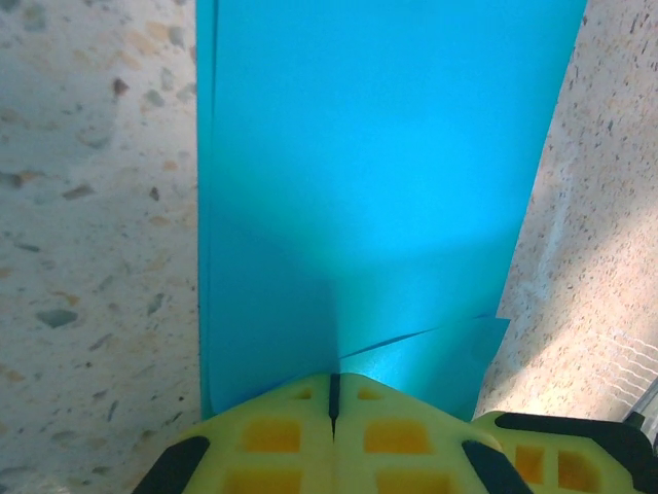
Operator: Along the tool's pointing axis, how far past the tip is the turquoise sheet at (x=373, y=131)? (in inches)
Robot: That'd be 0.3 inches.
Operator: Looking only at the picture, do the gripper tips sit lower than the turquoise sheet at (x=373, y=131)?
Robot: Yes.
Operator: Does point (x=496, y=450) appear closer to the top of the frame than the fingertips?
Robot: No.
